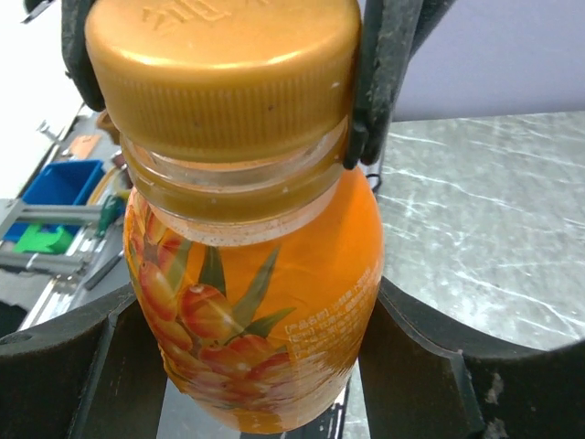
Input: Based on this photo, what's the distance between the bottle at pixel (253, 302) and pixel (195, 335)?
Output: As the crow flies, the bottle at pixel (253, 302) to pixel (195, 335) is 0.015m.
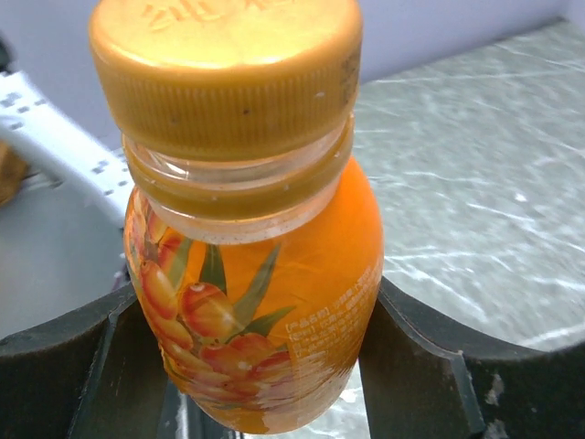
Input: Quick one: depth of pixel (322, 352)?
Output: The picture puts pixel (322, 352) at a depth of 0.087m.
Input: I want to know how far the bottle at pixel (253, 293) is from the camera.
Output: Seen from the camera, the bottle at pixel (253, 293) lies at a depth of 0.073m.
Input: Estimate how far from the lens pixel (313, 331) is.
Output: In camera coordinates, pixel (313, 331) has a depth of 0.081m.
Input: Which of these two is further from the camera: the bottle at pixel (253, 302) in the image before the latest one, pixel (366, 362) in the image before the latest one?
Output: Comparing the bottle at pixel (253, 302) in the image before the latest one with pixel (366, 362) in the image before the latest one, the object at greater depth is pixel (366, 362) in the image before the latest one.
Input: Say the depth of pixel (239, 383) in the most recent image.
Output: Seen from the camera, pixel (239, 383) in the most recent image lies at a depth of 0.086m.
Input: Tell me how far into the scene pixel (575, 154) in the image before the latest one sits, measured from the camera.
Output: The depth of pixel (575, 154) in the image before the latest one is 0.591m.
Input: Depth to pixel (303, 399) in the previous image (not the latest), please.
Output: The range from the camera to pixel (303, 399) in the previous image (not the latest) is 0.102m.
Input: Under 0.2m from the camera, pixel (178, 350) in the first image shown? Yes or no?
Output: Yes.
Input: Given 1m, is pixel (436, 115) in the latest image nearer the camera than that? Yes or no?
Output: Yes.
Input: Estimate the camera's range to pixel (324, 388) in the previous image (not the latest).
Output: The camera depth at pixel (324, 388) in the previous image (not the latest) is 0.106m.
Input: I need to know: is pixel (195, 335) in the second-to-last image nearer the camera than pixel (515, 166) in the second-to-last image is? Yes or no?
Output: Yes.
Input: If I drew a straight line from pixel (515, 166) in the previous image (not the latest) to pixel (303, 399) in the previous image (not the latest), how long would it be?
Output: The vector from pixel (515, 166) in the previous image (not the latest) to pixel (303, 399) in the previous image (not the latest) has a length of 0.618m.
